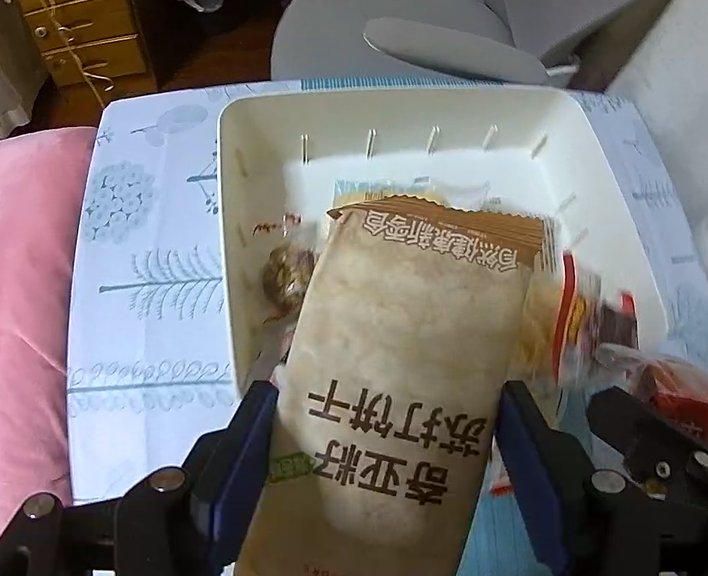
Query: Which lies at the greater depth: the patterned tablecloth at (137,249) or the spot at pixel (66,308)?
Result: The spot at pixel (66,308).
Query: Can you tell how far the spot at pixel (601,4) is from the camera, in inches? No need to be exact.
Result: ~18 inches.
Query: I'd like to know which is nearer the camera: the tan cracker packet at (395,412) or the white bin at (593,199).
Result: The tan cracker packet.
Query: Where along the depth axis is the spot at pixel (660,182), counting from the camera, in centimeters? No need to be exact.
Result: ~46 centimeters.
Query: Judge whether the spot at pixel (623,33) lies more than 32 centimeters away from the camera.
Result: Yes.
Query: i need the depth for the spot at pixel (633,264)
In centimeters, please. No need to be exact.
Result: ~33 centimeters.
